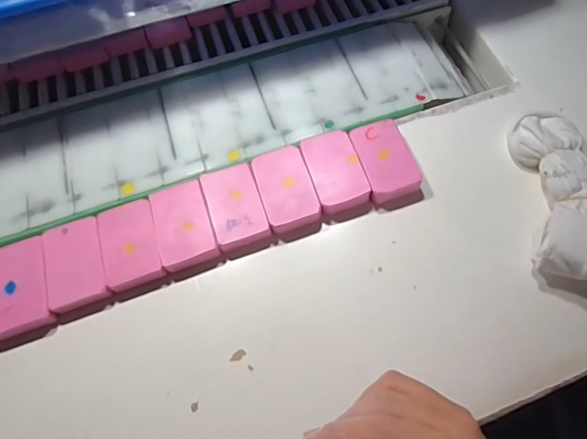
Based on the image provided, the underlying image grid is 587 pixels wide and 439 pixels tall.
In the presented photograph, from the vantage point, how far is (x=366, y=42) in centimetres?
45.5

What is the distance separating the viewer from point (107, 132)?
0.436 m

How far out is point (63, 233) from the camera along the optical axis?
0.387 metres

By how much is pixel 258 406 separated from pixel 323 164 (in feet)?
0.645

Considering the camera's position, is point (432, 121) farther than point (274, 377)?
Yes

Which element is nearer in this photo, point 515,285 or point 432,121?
point 515,285

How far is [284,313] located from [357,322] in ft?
0.190

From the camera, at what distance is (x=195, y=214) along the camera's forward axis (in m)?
0.383

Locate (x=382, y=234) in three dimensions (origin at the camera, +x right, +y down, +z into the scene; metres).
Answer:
(0.079, 0.012, 0.380)

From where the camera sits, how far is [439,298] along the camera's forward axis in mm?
356

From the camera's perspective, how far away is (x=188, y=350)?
1.190ft

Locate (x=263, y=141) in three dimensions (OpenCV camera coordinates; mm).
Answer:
(-26, -74, 415)

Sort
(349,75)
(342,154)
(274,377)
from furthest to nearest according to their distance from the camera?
(349,75), (342,154), (274,377)

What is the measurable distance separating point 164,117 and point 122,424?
261mm

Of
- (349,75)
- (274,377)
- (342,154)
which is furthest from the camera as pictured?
(349,75)

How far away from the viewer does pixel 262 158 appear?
1.295 feet

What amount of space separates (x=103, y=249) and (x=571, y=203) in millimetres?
377

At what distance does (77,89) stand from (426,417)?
0.441 m

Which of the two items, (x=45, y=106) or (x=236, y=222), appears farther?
(x=45, y=106)

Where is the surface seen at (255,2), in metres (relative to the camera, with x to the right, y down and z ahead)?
(-0.042, -0.246, 0.484)

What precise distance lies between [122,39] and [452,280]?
0.407 metres

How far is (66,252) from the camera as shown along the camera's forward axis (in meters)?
0.382

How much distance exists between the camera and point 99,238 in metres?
0.383
